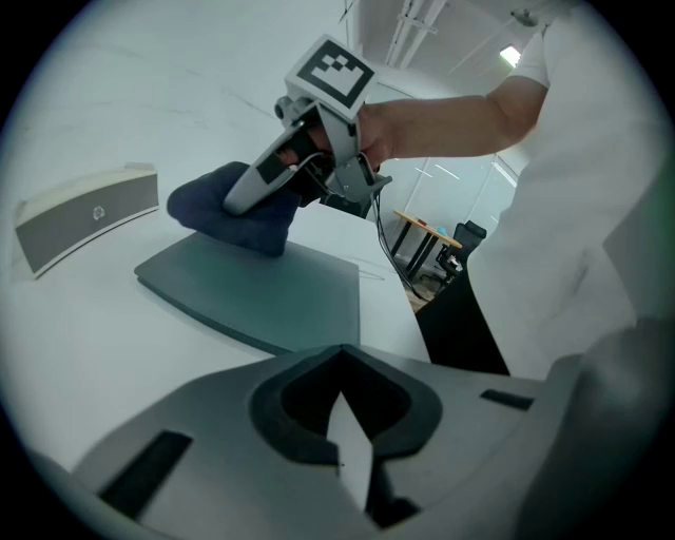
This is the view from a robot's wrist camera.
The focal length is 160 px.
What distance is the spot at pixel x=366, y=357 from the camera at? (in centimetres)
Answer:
About 8.6 centimetres
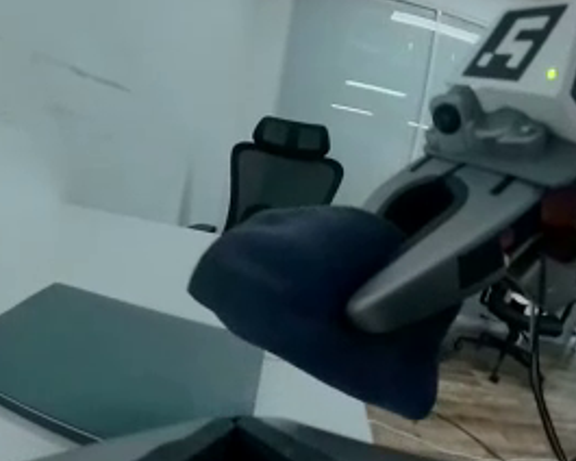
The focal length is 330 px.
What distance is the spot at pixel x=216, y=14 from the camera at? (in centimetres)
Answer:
About 144.5 centimetres
